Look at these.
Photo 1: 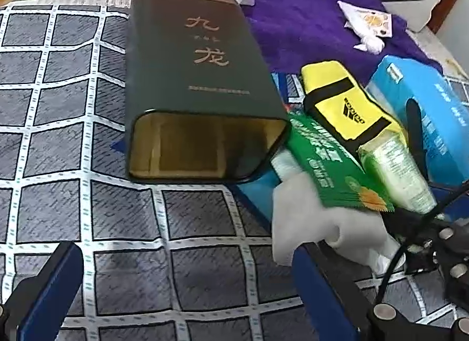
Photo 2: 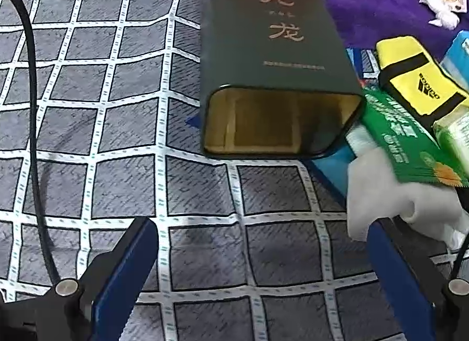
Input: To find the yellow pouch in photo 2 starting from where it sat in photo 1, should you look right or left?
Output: right
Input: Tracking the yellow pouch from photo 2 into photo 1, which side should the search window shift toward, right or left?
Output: left
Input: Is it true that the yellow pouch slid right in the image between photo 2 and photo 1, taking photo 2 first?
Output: no
